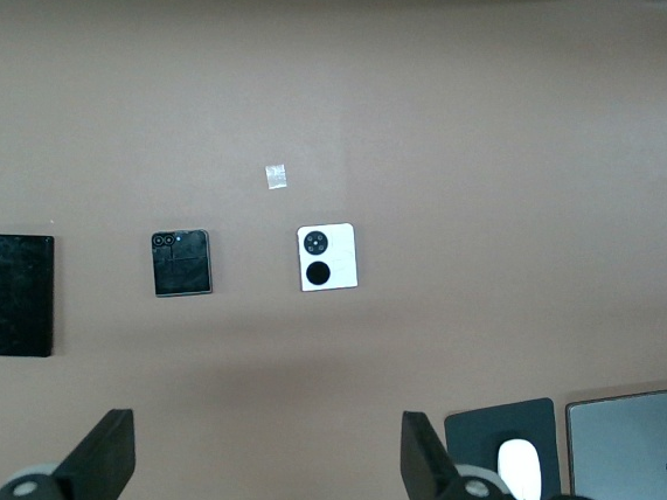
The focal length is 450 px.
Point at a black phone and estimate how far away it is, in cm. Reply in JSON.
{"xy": [22, 257], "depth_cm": 57.1}
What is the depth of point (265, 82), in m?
0.589
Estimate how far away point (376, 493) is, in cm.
63.2
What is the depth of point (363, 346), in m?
0.619
